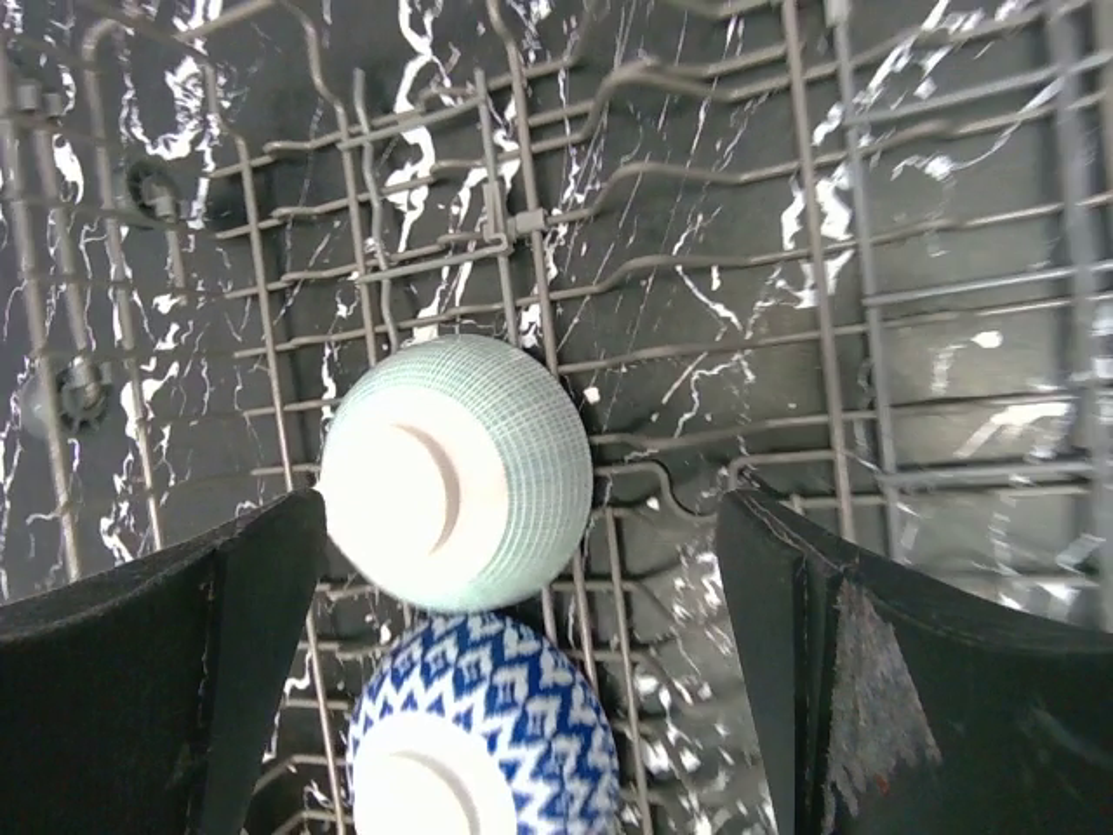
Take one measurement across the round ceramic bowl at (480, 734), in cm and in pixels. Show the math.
Physical size: about 9.8 cm
Edge pixels: (352, 724), (606, 724)
Size in the image = 606 - 352 = 254 px
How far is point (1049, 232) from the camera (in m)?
0.208
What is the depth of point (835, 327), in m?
0.234
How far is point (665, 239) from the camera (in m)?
0.254
